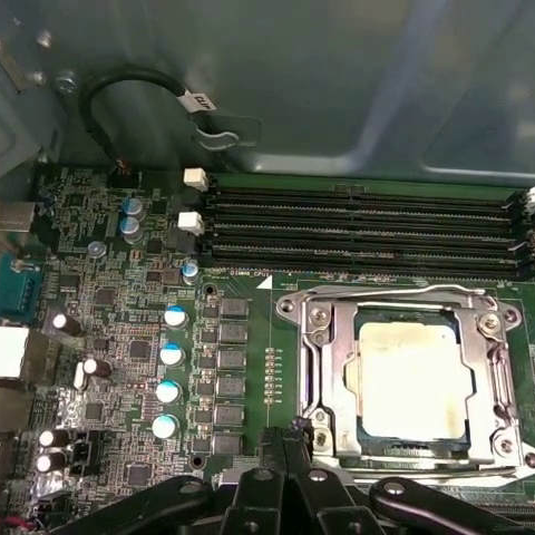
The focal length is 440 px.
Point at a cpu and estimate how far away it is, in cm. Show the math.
Location: (414, 378)
Edge pixels: (346, 381), (472, 381)
Size in the image = 472 - 346 = 126 px
True size ≈ 5.0 cm
Distance from the camera = focal length · true size / size in the image = 440 · 5.0 / 126 = 17.5 cm
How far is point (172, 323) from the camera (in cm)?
17.2
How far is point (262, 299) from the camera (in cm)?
18.6
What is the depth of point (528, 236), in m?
0.185
